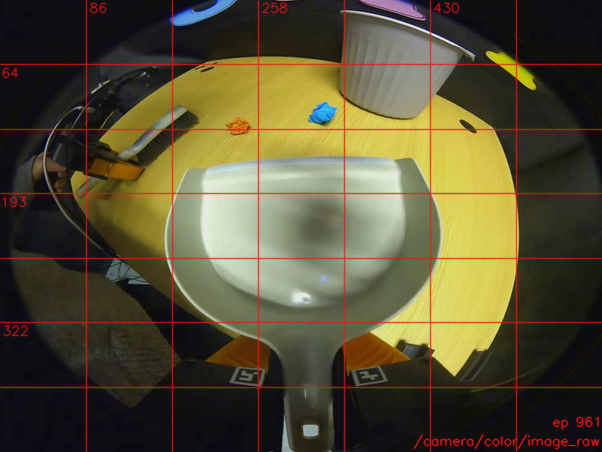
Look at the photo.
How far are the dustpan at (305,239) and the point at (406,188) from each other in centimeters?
9.8 centimetres or so.
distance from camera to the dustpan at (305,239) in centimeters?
Depth: 15.3 centimetres.
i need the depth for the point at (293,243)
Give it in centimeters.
Close to 15.2 centimetres.
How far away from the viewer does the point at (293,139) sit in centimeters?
About 27.5 centimetres from the camera.
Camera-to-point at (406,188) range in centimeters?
15.0 centimetres or so.
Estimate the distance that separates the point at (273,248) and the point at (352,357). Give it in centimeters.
Best guess: 10.3 centimetres.
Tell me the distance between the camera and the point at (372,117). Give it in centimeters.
Around 29.2 centimetres.
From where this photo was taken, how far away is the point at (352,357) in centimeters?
It's about 8.1 centimetres away.
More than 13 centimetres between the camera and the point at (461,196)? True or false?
True
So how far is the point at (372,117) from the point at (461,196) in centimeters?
It comes to 21.5 centimetres.
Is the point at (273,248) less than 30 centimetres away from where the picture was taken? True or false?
True
